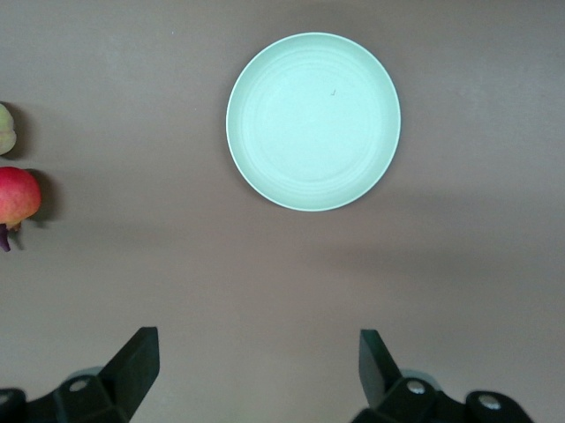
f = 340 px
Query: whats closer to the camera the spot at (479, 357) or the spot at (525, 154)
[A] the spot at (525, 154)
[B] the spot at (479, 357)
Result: [A]
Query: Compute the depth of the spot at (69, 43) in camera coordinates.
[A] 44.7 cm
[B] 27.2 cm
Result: [A]
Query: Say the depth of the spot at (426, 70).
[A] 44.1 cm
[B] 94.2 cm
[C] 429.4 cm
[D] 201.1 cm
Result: [A]
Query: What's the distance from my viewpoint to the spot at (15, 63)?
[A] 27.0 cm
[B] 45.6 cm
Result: [B]
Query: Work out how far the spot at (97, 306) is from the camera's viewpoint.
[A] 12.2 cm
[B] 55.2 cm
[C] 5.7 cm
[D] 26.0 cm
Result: [B]
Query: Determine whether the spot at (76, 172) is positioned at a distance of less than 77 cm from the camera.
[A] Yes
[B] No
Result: [A]
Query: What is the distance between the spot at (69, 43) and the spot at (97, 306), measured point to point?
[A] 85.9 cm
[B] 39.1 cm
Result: [B]
